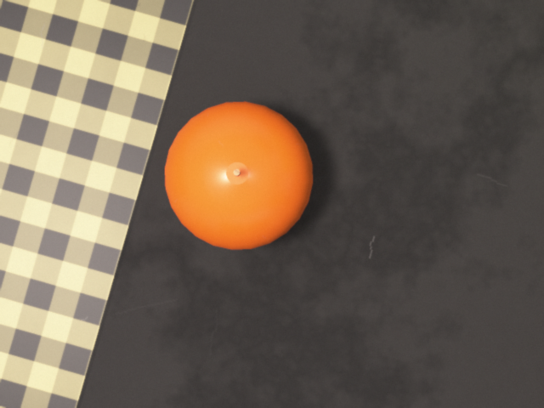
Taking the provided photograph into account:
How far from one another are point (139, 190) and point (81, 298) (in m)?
0.653

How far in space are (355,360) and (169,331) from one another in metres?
0.084

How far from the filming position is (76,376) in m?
1.240

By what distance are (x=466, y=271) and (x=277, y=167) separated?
109mm

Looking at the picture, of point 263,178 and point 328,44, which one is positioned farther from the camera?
point 328,44

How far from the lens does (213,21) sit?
60.5 centimetres

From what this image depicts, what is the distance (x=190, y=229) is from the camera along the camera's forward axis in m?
0.568

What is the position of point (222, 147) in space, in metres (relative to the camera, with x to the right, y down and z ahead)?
(-0.020, -0.023, 0.548)

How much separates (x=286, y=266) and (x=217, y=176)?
0.243ft

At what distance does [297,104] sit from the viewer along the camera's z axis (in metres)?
0.604

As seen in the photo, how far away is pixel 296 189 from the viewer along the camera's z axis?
55.6 cm

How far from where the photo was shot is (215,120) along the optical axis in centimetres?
55.6

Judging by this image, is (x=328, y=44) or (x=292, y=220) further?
(x=328, y=44)

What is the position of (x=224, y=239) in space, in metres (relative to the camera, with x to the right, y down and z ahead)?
(-0.019, 0.015, 0.560)

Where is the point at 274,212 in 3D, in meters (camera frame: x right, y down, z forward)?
(0.001, 0.003, 0.553)

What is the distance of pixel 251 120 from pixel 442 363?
14.2 cm

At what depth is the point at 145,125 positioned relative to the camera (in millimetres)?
1243

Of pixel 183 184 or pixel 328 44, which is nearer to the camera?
pixel 183 184

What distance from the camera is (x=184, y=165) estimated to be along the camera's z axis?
55.3cm

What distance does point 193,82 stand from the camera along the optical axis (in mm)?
604

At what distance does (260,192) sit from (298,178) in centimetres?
1.9
